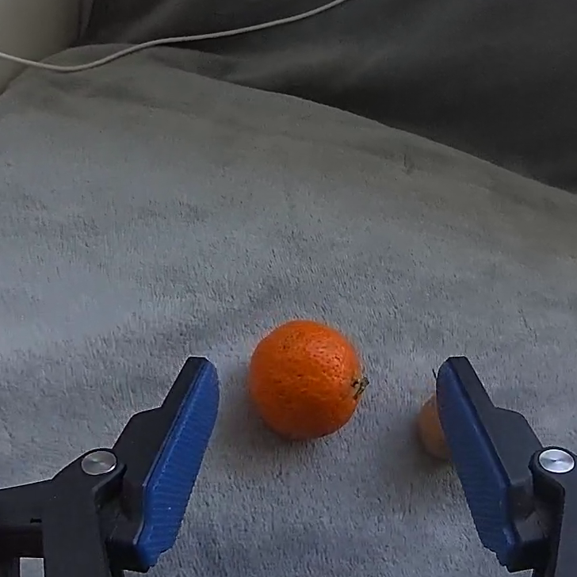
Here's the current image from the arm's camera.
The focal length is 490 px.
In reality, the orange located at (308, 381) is 3 cm wide.
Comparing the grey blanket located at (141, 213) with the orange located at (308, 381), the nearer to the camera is the orange.
